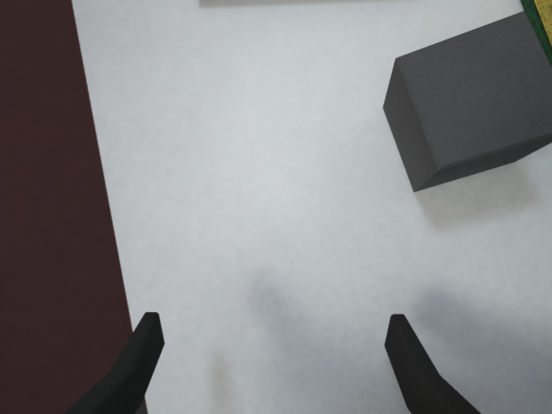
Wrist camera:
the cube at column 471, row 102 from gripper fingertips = 9.5 cm.
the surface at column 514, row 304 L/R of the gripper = Right.
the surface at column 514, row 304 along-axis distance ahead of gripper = 1.9 cm.
